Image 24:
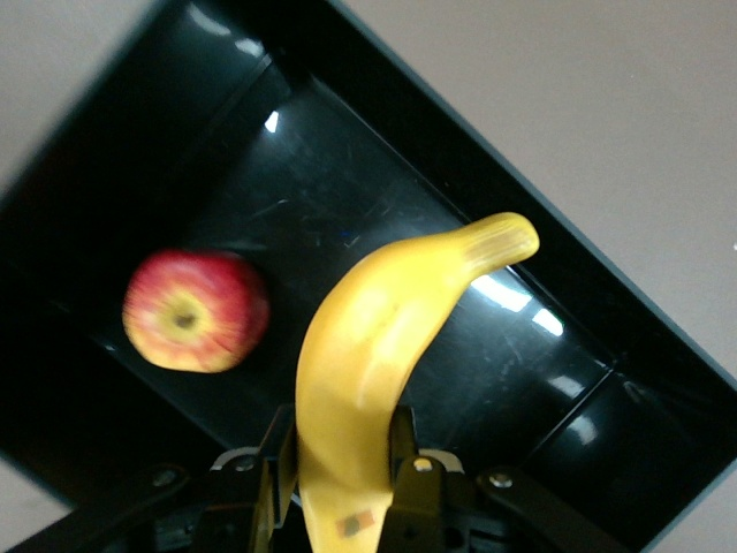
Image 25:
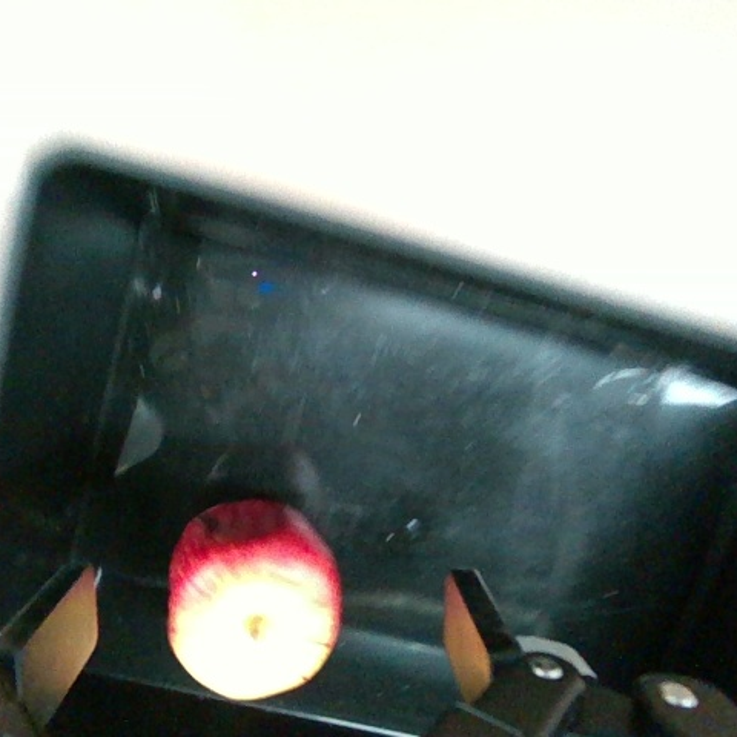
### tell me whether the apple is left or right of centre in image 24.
left

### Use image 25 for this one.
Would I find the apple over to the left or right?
left

